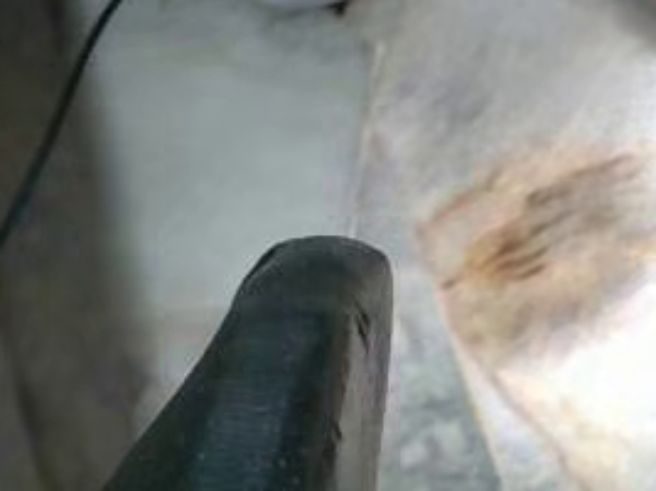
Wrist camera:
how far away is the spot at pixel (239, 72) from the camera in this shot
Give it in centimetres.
About 68.8 centimetres.
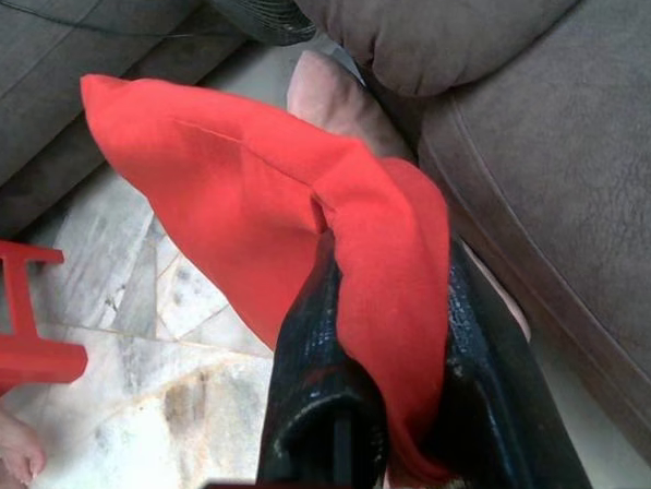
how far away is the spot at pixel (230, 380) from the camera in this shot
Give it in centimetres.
About 79.5 centimetres.
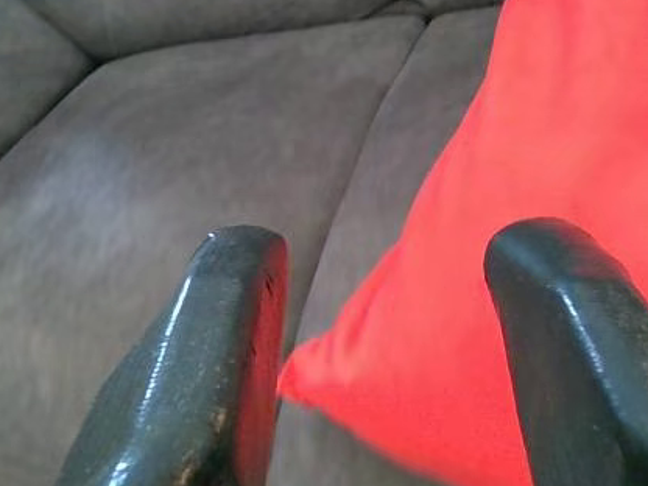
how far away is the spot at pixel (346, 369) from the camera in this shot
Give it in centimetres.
About 30.9 centimetres.
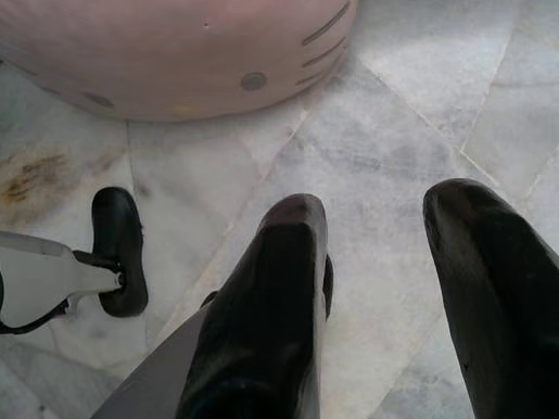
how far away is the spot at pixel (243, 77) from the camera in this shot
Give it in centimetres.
About 48.3 centimetres.
